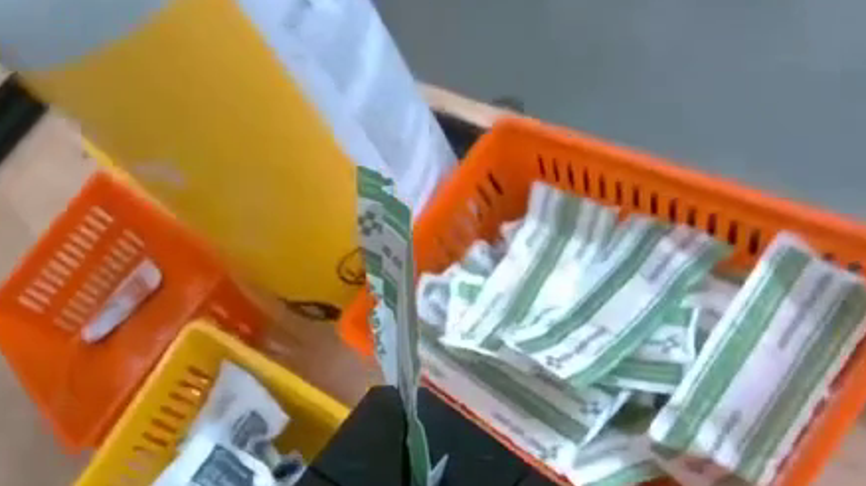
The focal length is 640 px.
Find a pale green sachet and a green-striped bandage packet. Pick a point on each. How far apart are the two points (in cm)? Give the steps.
Pale green sachet: at (564, 232), depth ≈ 24.0 cm
Green-striped bandage packet: at (740, 407), depth ≈ 18.4 cm
Gap across the image ≈ 6.6 cm
Depth gap = 24.0 - 18.4 = 5.6 cm
Total distance = √(gap across the image² + depth gap²) = √(6.6² + 5.6²) = 8.7 cm
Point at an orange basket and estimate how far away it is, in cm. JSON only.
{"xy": [528, 151], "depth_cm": 25.8}
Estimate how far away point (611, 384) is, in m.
0.199
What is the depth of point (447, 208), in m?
0.258
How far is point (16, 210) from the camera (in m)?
0.543
